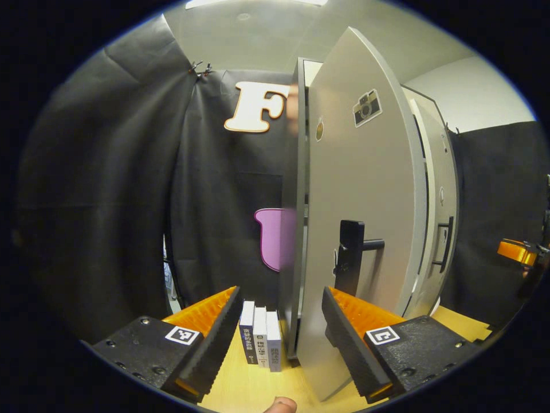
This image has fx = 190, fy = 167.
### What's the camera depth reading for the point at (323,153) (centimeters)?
27.0 cm

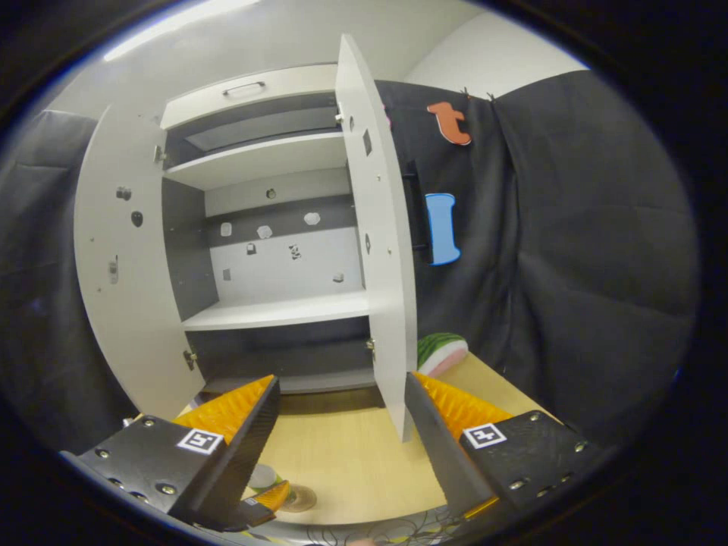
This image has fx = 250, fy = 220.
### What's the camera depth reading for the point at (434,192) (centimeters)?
88.4 cm

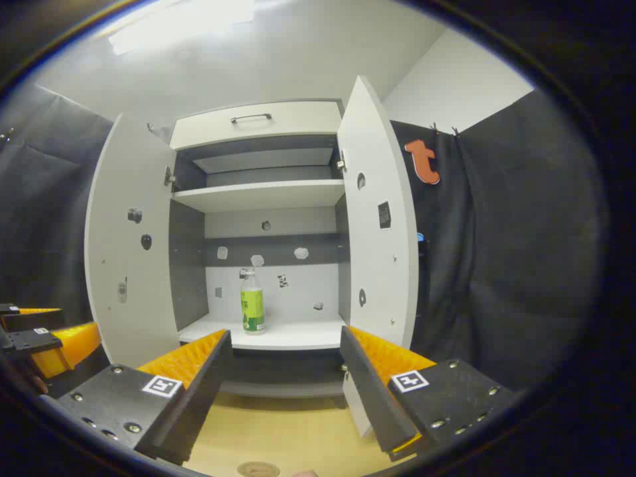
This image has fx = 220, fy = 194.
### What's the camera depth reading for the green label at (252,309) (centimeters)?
53.2 cm

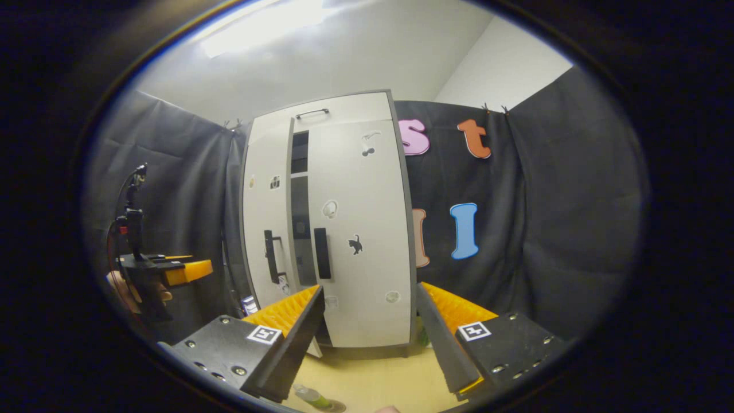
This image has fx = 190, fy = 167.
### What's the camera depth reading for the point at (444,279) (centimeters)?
83.3 cm

